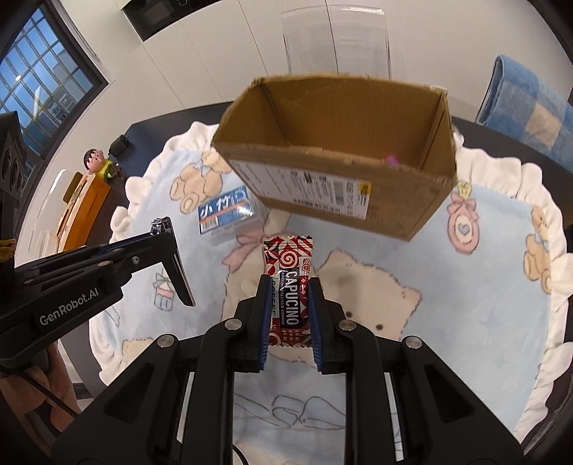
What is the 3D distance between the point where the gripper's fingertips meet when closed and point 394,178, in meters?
0.101

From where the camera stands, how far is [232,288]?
0.855 ft

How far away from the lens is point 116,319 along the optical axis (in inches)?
11.12

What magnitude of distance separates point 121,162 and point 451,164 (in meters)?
0.741

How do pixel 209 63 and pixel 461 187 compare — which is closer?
pixel 461 187

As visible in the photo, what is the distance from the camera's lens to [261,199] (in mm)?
276

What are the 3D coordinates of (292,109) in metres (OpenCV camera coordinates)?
(0.009, -0.143, 0.235)

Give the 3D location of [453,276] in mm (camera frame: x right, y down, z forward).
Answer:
(193, 53, 194)

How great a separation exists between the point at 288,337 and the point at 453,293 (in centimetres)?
20.2

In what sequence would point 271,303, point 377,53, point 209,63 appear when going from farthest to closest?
point 209,63
point 377,53
point 271,303

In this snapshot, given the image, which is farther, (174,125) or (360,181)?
(174,125)

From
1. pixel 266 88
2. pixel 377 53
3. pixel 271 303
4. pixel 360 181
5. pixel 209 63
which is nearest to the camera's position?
pixel 271 303

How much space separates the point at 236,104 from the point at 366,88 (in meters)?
0.127

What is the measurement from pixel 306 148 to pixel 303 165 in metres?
0.161

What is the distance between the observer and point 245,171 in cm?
20.5

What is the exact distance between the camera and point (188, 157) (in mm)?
373

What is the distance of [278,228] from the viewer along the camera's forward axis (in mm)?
277

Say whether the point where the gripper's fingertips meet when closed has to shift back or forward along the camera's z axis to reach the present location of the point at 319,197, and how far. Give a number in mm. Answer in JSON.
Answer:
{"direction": "forward", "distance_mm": 78}

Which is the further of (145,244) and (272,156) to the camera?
(272,156)

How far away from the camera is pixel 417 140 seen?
20.2cm

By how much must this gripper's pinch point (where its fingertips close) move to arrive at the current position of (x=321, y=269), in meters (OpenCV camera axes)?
(0.041, 0.009, 0.115)

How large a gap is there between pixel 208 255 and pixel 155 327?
14.2cm

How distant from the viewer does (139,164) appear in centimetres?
46.5

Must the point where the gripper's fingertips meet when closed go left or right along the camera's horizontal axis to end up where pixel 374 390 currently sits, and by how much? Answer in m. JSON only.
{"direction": "right", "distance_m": 0.024}

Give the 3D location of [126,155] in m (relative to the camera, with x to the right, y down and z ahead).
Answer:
(-0.489, -0.231, 0.523)

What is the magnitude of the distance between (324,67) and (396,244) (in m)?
1.036

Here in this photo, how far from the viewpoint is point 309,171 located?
0.548ft
